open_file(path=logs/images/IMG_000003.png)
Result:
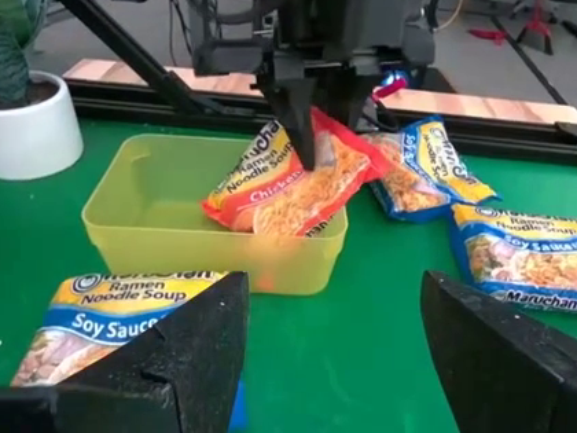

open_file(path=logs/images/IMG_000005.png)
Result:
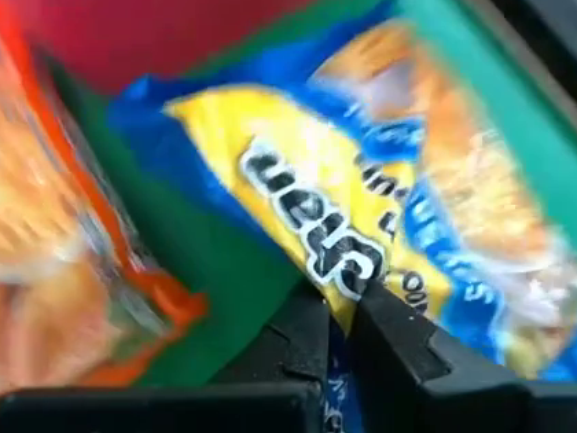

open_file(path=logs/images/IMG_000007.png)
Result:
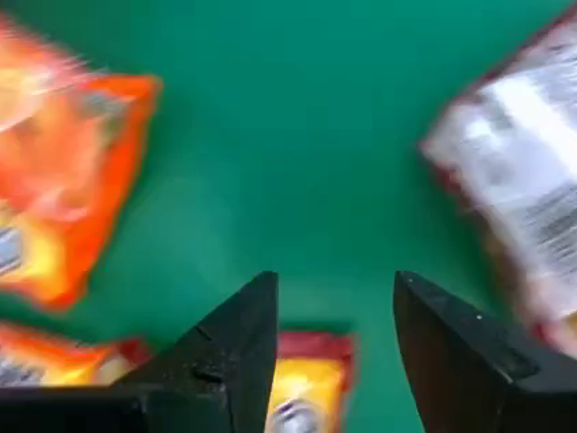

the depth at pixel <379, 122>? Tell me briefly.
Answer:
Roughly 193 millimeters from the viewpoint.
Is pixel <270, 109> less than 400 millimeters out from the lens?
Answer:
yes
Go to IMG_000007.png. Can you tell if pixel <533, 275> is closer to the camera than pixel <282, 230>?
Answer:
yes
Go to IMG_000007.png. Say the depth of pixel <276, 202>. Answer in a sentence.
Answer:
I'd say 202 millimeters.
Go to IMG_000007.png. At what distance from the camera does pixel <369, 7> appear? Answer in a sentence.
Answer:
I'd estimate 190 millimeters.
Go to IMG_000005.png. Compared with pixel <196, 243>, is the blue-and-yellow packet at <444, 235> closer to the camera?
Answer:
yes
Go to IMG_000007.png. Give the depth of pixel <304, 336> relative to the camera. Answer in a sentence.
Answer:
It's about 199 millimeters away.
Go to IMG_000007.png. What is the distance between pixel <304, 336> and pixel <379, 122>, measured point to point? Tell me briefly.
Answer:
Straight line: 100 millimeters.
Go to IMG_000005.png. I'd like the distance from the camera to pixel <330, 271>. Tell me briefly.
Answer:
Depth: 93 millimeters.
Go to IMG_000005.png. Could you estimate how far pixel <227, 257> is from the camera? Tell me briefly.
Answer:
Estimated at 159 millimeters.
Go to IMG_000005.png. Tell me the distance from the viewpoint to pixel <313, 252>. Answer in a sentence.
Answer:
Pixel <313, 252> sits about 94 millimeters away.
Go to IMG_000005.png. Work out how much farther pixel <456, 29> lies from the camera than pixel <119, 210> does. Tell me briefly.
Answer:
67 millimeters behind.
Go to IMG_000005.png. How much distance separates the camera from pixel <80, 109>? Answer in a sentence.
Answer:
It's about 167 millimeters away.
